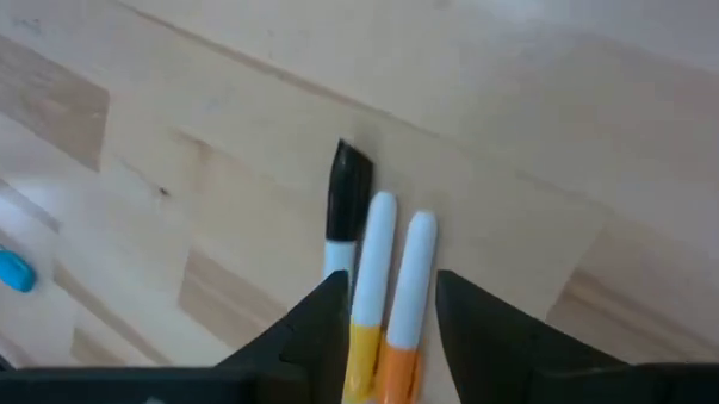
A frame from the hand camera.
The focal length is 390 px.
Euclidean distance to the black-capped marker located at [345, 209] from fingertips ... 2 inches
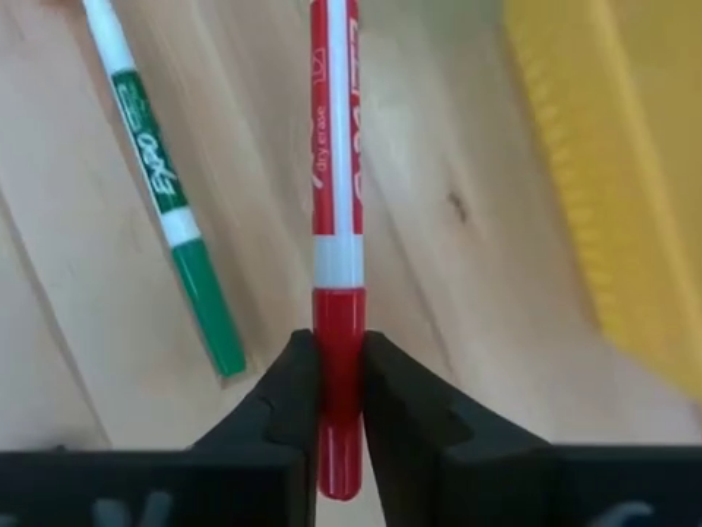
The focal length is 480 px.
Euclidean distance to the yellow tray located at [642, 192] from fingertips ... 3 inches
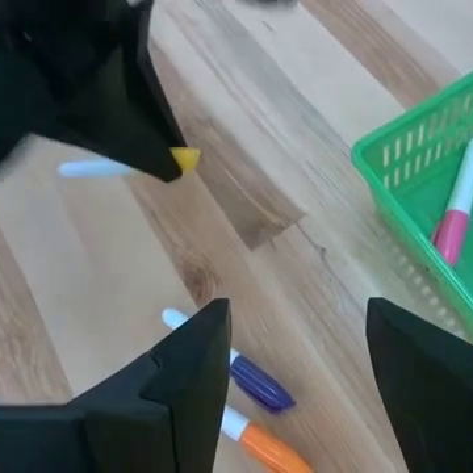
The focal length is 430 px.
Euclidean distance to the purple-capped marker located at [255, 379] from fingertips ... 5 inches
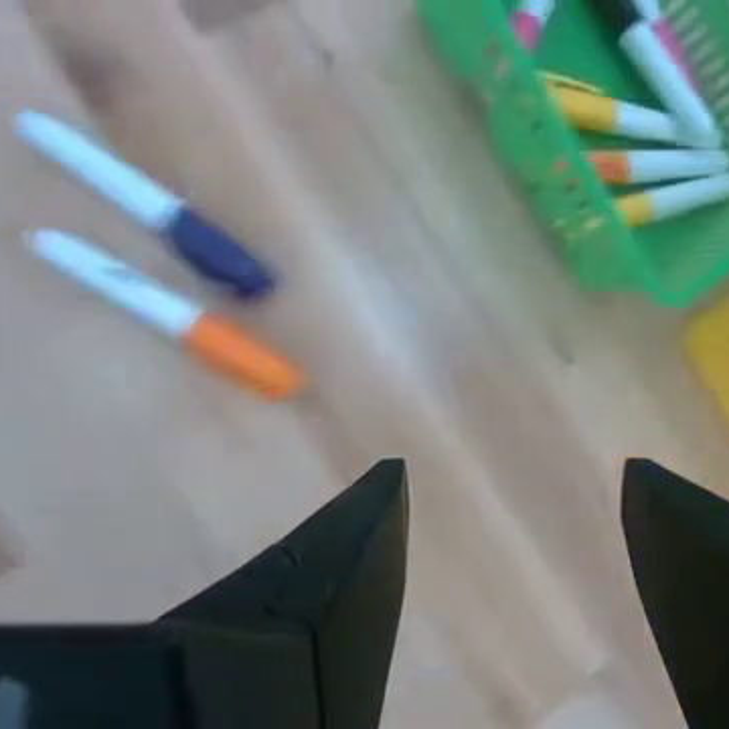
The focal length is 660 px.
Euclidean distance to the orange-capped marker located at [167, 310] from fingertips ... 5 inches
